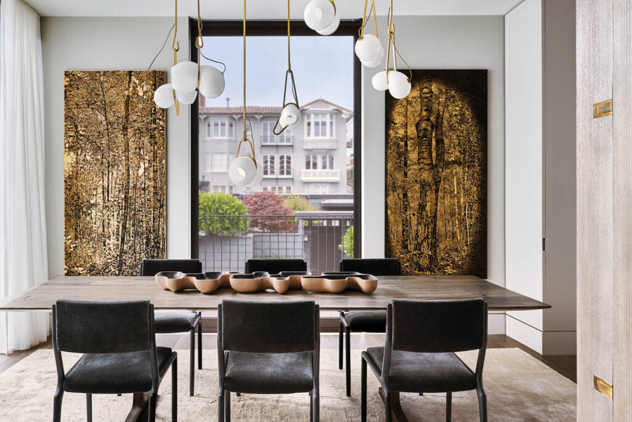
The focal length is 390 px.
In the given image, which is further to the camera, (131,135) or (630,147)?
(131,135)

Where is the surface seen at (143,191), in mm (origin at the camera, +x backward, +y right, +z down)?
(-3613, -1582, -175)

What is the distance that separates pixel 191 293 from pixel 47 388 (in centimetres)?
130

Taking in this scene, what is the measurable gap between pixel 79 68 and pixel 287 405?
3419 mm

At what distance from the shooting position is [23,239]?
129 inches

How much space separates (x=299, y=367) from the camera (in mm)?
1828

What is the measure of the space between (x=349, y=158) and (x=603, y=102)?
3.11 meters

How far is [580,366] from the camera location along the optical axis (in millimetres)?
838

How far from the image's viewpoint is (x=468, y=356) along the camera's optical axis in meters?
3.15

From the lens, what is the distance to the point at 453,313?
1655 millimetres

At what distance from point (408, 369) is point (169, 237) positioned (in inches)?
103

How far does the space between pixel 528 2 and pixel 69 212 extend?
4.42m

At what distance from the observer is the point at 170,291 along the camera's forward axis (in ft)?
7.26

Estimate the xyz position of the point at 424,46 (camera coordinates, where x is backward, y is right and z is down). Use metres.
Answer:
(-3.68, 1.01, -1.53)

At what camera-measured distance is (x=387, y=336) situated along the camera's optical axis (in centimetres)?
172

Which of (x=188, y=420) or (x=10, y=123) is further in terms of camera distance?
(x=10, y=123)

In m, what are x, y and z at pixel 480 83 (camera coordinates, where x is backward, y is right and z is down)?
(-3.65, 1.52, -1.18)

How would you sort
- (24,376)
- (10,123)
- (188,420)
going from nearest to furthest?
(188,420)
(24,376)
(10,123)

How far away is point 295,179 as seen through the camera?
3.89 metres

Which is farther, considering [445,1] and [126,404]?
[445,1]

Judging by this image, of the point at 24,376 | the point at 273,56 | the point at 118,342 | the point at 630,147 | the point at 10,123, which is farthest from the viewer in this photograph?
the point at 273,56

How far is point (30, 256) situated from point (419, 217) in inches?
134

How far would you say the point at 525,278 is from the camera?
3387 millimetres
